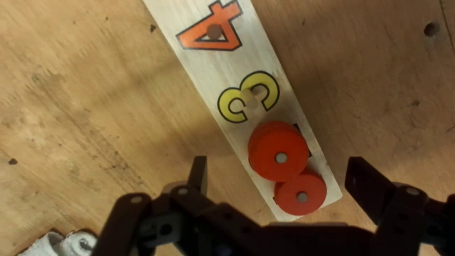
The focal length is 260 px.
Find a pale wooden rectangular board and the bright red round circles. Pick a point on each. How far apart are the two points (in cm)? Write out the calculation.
Pale wooden rectangular board: at (213, 67), depth ≈ 16.9 cm
Bright red round circles: at (265, 154), depth ≈ 15.6 cm
Offset in the image plane ≈ 6.3 cm
Depth offset = 16.9 - 15.6 = 1.3 cm
Total distance = sqrt(offset in the image plane^2 + depth offset^2) = sqrt(6.3^2 + 1.3^2) = 6.4 cm
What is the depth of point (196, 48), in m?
0.164
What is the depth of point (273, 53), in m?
0.167
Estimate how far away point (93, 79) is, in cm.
17.2
